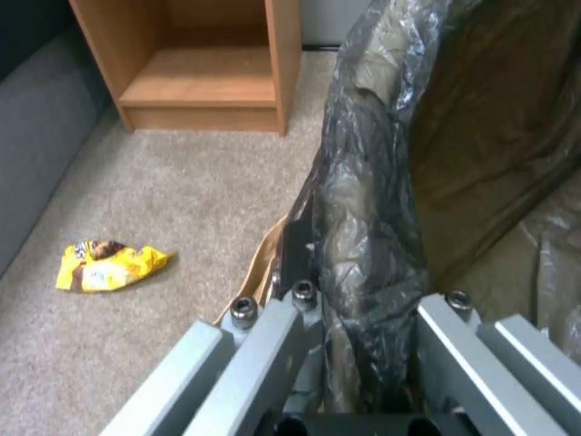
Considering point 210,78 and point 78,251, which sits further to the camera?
point 210,78

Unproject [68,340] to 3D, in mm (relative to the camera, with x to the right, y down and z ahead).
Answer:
(-330, 131, 443)

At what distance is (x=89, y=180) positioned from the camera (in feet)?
2.079

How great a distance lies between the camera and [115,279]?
18.49 inches

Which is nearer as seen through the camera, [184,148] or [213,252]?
[213,252]

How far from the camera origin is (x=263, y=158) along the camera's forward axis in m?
0.628

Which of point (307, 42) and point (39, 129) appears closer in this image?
point (39, 129)

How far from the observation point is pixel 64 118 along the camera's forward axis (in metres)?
0.640

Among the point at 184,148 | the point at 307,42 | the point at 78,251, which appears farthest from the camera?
the point at 307,42

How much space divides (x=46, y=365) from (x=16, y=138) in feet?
1.051

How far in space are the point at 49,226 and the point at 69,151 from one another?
151 mm

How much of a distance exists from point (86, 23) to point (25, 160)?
22.4cm

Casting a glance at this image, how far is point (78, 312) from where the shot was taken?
466mm

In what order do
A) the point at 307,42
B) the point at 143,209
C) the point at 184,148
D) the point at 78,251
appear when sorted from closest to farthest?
the point at 78,251, the point at 143,209, the point at 184,148, the point at 307,42

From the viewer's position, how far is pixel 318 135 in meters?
0.654

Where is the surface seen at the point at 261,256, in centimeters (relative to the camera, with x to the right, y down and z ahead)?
(-4.0, 3.5, 42.2)

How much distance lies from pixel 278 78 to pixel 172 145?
0.268 m

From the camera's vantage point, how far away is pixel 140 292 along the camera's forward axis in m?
0.478

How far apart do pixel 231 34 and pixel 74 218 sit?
1.670 feet

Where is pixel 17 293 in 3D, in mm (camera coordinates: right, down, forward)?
(-454, 87, 494)

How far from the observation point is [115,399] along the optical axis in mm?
393

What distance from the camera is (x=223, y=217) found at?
1.802 ft

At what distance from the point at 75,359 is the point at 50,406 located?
0.161 feet
